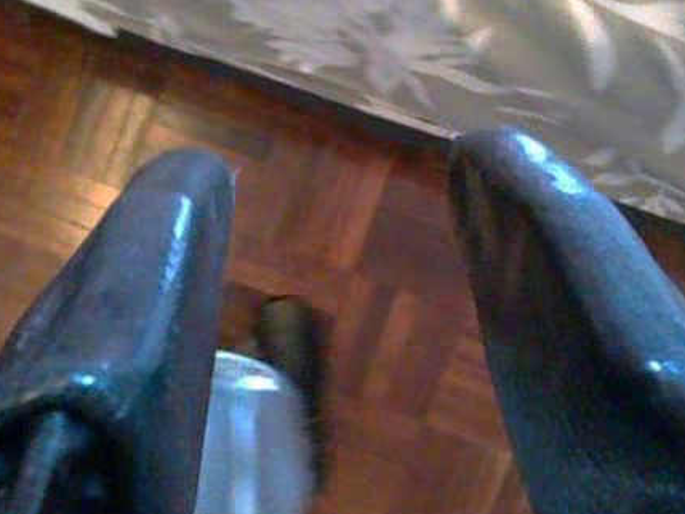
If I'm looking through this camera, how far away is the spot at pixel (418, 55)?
approximately 40.0 cm
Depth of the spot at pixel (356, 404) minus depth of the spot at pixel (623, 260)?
approximately 64.2 cm
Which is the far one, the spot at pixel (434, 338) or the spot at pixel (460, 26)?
the spot at pixel (434, 338)
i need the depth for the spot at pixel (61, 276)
approximately 6.6 cm
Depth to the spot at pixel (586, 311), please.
approximately 6.2 cm
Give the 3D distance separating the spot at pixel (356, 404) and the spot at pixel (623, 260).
approximately 66.1 cm
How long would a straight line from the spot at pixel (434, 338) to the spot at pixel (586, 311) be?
approximately 64.8 cm
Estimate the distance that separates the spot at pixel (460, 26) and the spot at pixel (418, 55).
approximately 5.5 cm
